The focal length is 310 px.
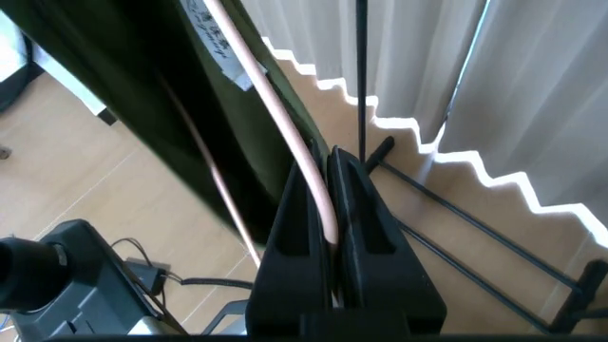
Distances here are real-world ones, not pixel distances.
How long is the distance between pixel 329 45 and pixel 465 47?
0.501 m

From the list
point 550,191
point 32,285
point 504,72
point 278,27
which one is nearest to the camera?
point 32,285

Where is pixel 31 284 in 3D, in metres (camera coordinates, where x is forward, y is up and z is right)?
(0.369, -0.138, -0.326)

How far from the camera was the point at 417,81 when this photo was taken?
0.959 m

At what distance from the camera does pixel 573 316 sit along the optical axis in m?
0.799

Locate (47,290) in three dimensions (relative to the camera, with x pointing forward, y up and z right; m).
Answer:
(0.386, -0.152, -0.321)

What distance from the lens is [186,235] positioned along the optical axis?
1.205 m

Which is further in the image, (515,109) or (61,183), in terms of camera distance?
(61,183)

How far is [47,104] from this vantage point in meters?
1.727

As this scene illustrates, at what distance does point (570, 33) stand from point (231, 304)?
98.5 cm

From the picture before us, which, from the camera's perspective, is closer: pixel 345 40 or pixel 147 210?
pixel 345 40

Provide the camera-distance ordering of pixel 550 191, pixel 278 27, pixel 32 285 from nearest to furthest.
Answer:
pixel 32 285, pixel 550 191, pixel 278 27

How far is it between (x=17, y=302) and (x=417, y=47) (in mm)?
955

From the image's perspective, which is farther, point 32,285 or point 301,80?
point 301,80

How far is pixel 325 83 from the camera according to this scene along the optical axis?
136.4cm

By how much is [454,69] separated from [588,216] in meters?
0.608

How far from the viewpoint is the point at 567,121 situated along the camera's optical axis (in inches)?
30.45

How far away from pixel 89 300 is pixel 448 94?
1003mm

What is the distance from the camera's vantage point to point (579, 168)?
867 mm

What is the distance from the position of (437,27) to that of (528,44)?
20.5 centimetres

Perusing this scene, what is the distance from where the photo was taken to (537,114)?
0.781 meters

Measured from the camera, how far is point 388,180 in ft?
3.688

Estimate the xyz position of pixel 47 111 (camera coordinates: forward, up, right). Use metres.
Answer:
(1.698, 0.325, -1.407)
